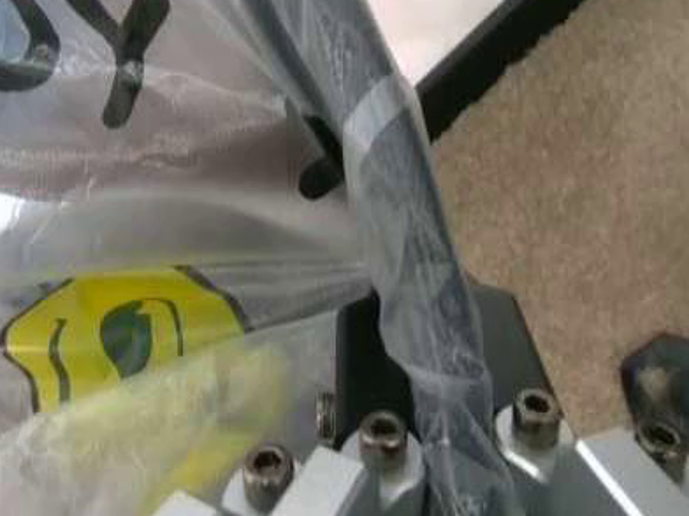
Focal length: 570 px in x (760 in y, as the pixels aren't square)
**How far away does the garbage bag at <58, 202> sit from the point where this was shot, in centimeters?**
Roughly 13 cm

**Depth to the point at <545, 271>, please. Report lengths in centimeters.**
Roughly 42 cm

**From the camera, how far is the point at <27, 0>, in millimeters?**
Roughly 118 mm

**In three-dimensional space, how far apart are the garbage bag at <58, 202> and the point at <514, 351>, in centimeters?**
Roughly 10 cm

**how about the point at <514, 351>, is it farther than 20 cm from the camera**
No

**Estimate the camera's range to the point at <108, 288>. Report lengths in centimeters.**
Roughly 14 cm

